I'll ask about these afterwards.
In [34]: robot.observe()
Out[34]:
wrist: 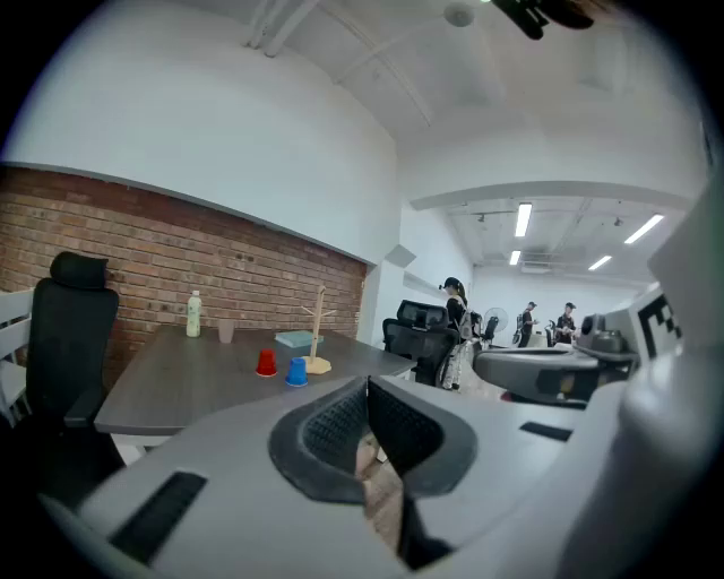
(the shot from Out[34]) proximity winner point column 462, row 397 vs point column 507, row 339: Point column 462, row 397
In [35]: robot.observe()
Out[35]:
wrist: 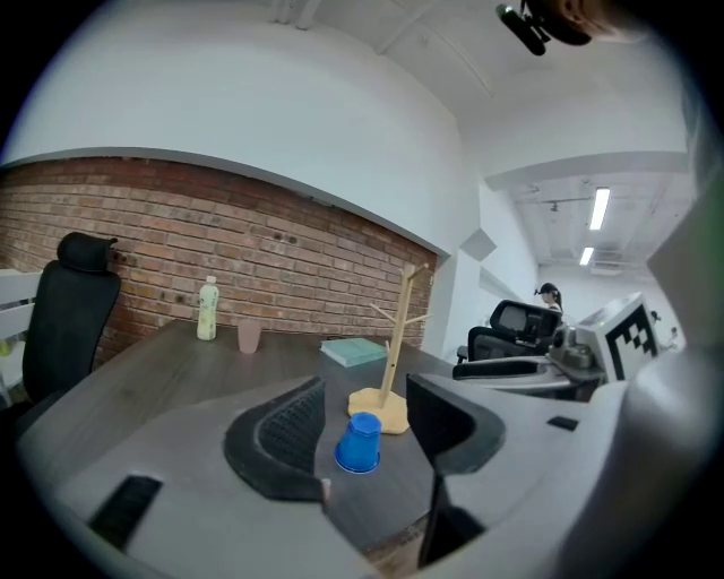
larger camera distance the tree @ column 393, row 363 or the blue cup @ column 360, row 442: The tree
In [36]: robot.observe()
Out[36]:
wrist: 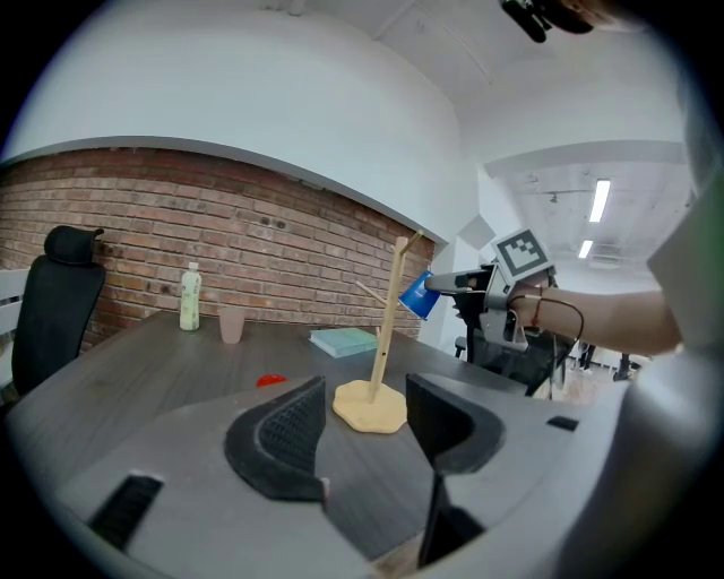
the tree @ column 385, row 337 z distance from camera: 30.4 centimetres
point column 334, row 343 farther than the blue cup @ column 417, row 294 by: 26.5 centimetres
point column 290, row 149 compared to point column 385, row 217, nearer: Point column 290, row 149
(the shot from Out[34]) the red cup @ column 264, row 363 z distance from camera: 50.4 centimetres
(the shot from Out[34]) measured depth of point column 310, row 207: 108.0 centimetres
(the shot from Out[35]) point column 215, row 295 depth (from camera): 47.4 centimetres
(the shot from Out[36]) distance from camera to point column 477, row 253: 129.9 centimetres
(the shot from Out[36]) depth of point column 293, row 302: 76.8 centimetres
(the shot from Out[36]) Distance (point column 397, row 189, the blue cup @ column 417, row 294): 80.5 centimetres
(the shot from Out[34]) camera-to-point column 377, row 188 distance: 156.7 centimetres
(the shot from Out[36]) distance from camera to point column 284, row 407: 6.6 centimetres
